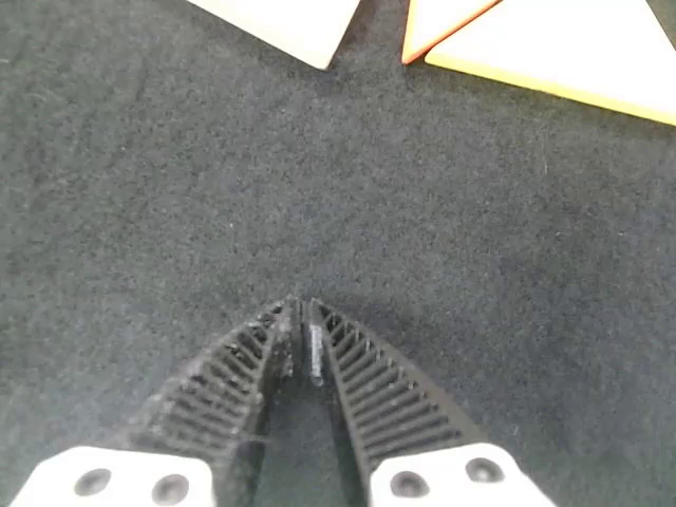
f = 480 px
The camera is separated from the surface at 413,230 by 14.6 cm.
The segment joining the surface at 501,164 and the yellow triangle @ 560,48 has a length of 4.0 cm.
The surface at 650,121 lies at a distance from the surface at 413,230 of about 9.1 cm.
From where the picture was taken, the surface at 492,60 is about 14.7 cm away.
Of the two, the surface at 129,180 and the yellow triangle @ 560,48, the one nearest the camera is the surface at 129,180.
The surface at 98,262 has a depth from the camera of 12.8 cm.
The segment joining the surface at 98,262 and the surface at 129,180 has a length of 2.3 cm.
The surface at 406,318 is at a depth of 14.3 cm.
